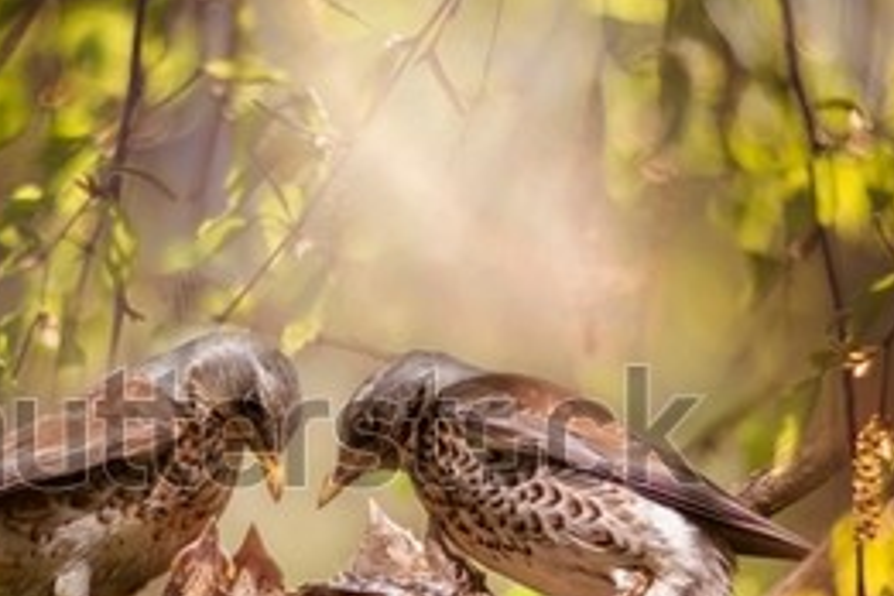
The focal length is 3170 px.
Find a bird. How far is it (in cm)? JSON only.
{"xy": [556, 498], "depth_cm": 113.8}
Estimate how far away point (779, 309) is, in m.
1.137
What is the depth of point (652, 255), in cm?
113.8
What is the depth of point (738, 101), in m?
1.141
